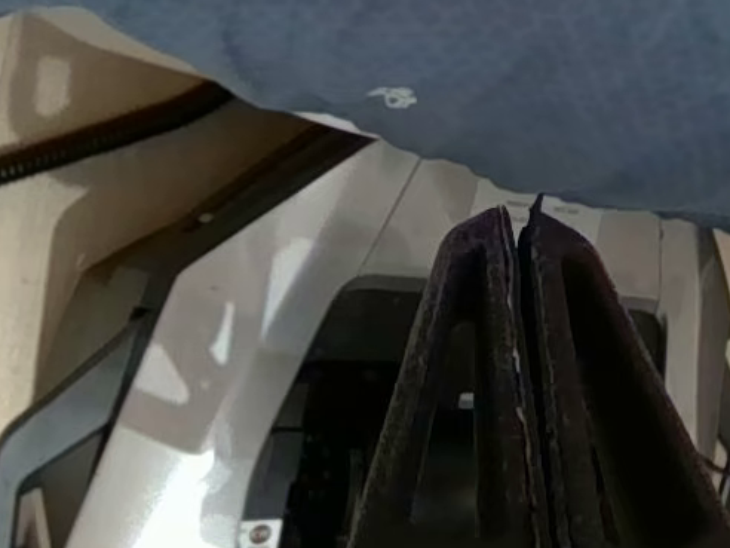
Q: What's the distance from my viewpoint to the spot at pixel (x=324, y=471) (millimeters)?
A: It's about 651 mm away.
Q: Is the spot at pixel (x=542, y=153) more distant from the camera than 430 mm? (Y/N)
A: N
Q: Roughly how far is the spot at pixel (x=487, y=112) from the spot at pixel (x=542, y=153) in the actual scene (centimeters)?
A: Around 4.1 cm, point to point.
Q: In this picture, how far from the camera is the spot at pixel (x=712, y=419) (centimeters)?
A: Roughly 72.8 cm from the viewpoint.
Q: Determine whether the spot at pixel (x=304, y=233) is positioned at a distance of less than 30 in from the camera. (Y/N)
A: Y
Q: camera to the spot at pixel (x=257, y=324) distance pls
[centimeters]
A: 54.4 cm, roughly.
